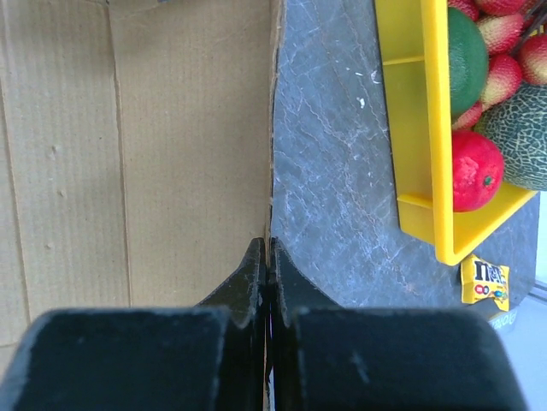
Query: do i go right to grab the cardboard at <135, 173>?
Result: No
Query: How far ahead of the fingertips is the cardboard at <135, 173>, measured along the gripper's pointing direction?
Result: Along the tool axis, the cardboard at <135, 173> sits beyond the tool tip by 0.062 m.
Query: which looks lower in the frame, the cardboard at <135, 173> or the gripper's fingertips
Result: The gripper's fingertips are lower in the frame.
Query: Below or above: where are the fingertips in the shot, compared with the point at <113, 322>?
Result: The fingertips appear above the point at <113, 322> in the shot.
